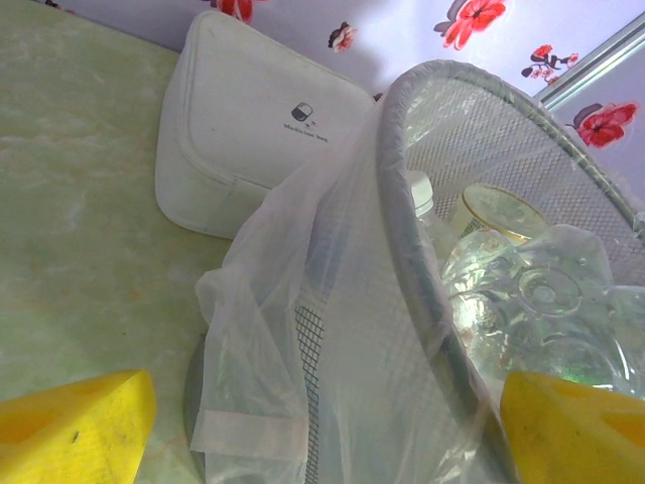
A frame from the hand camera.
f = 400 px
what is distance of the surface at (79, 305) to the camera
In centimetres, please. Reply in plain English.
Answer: About 30.7cm from the camera.
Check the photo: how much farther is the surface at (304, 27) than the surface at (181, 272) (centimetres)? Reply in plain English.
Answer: 16.8cm behind.
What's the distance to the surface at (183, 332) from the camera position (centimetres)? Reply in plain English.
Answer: I'd say 34.3cm.
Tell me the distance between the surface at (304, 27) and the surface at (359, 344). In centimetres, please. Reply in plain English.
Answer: It's about 52.8cm.
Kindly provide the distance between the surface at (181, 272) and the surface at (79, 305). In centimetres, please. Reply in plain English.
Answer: It comes to 8.7cm.
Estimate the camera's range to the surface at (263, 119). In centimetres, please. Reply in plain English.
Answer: It's 39.1cm away.
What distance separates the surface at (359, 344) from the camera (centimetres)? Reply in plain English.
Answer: Depth: 11.7cm.
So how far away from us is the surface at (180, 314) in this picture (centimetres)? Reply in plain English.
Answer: About 34.9cm from the camera.
